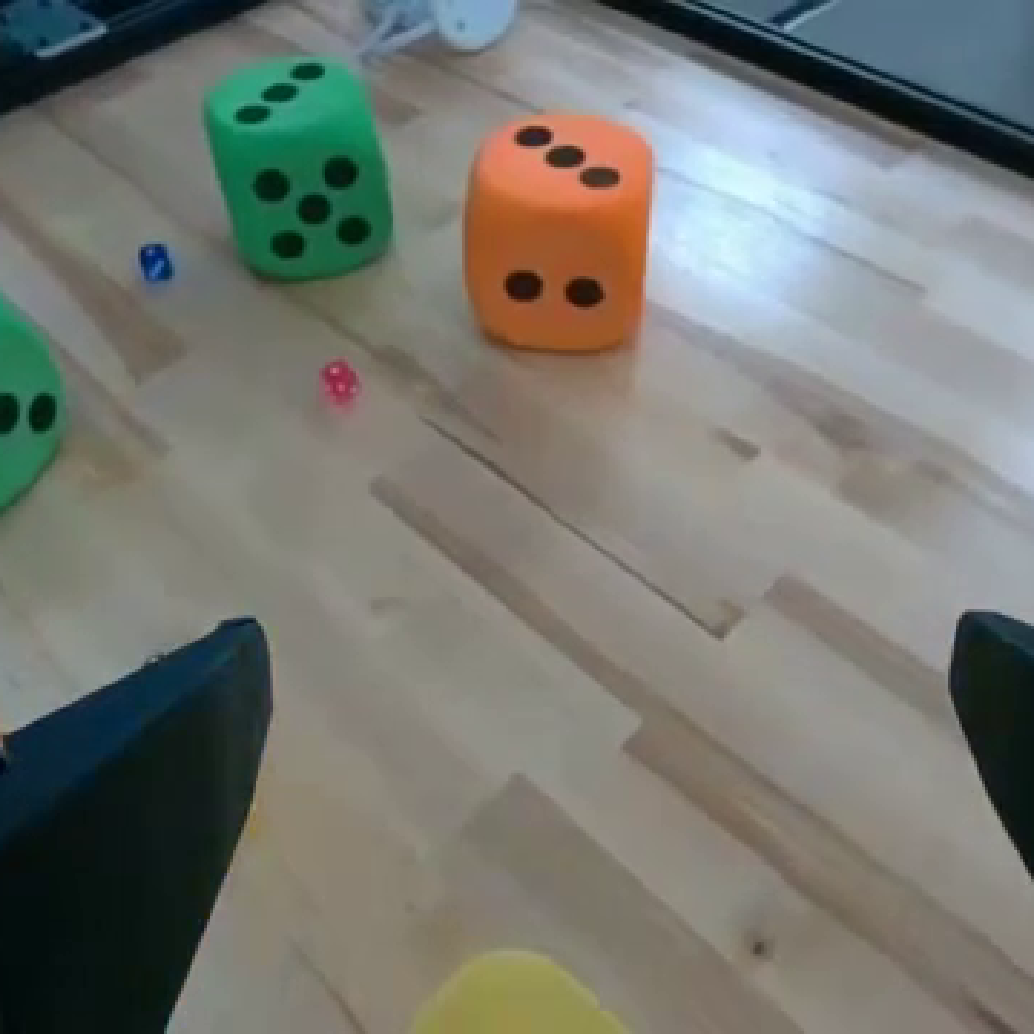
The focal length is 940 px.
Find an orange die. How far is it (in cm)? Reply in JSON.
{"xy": [564, 170], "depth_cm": 40.2}
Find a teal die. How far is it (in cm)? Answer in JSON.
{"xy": [288, 119], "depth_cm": 43.2}
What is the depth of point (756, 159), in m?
0.548
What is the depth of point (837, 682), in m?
0.341
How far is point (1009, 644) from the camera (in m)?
0.097
